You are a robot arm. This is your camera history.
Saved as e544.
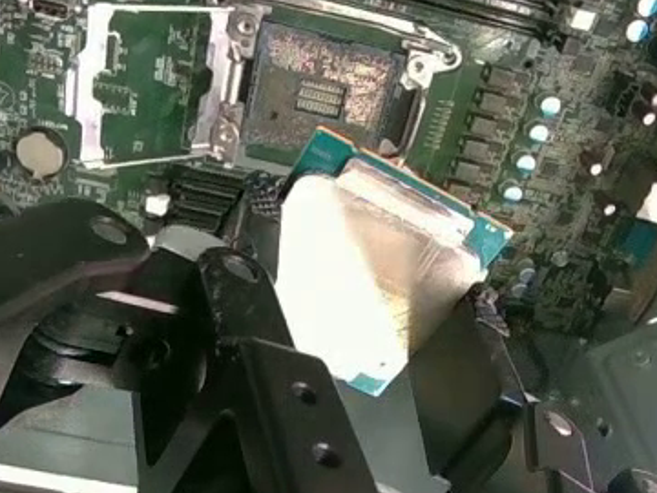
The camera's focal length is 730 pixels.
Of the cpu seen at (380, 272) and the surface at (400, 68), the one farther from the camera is the surface at (400, 68).
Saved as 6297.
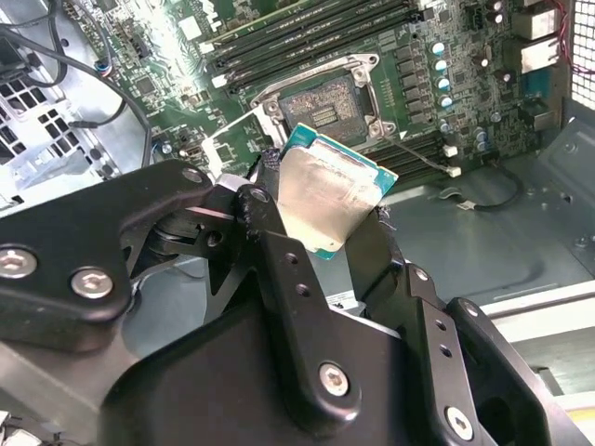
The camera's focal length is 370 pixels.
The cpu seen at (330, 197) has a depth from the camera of 15 centimeters.
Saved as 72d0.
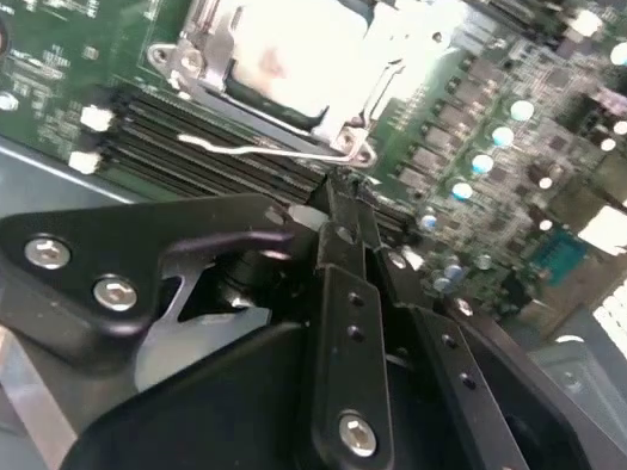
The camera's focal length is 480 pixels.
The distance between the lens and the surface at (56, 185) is 20 centimeters.
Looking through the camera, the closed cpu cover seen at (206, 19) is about 17 centimeters away.
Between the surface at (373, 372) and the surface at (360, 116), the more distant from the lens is the surface at (360, 116).
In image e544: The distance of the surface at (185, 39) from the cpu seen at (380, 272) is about 19 centimeters.
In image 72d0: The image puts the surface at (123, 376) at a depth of 7 centimeters.
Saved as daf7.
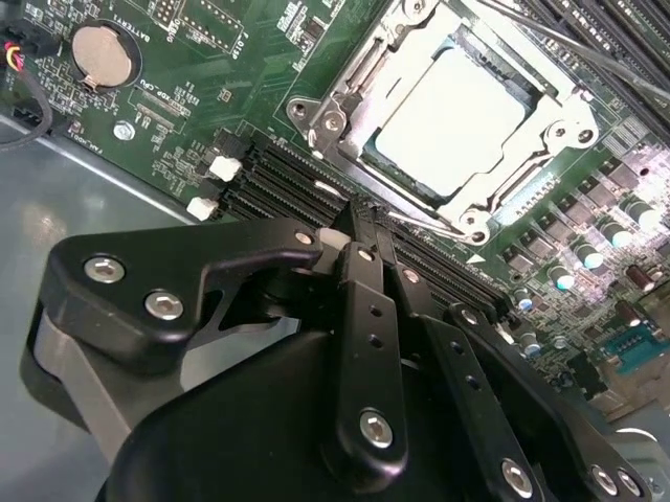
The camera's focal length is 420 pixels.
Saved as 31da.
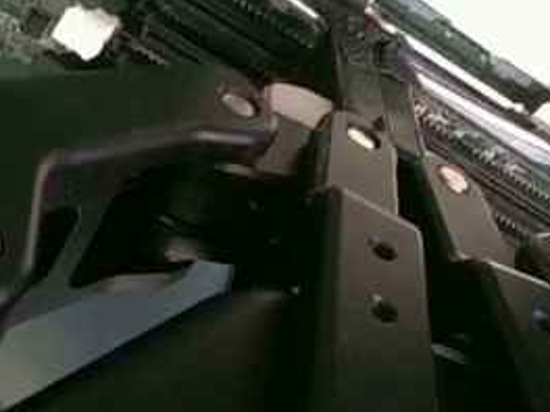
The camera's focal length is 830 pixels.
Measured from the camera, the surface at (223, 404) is 7 centimeters away.
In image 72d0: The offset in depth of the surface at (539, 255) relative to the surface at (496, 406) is 15 centimeters.
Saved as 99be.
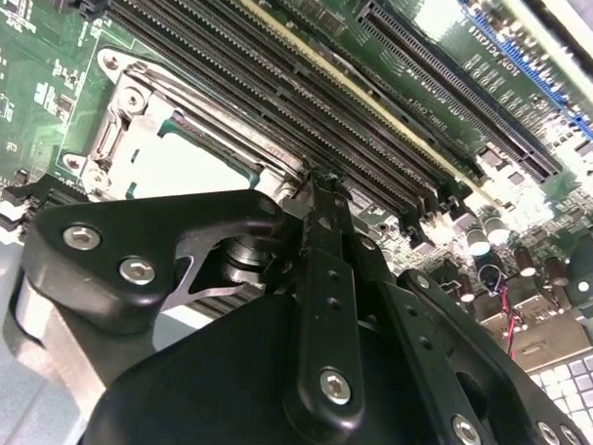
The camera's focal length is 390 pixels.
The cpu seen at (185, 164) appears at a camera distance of 15 centimeters.
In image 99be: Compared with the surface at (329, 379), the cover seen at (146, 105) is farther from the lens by 8 centimeters.
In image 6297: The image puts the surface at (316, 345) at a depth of 7 centimeters.
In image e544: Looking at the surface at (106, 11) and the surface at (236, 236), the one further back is the surface at (106, 11).
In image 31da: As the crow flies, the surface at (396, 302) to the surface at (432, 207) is 3 centimeters.
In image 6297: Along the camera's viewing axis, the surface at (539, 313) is 21 centimeters out.
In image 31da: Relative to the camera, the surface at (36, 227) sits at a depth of 8 centimeters.
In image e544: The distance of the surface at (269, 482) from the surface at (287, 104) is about 25 centimeters.
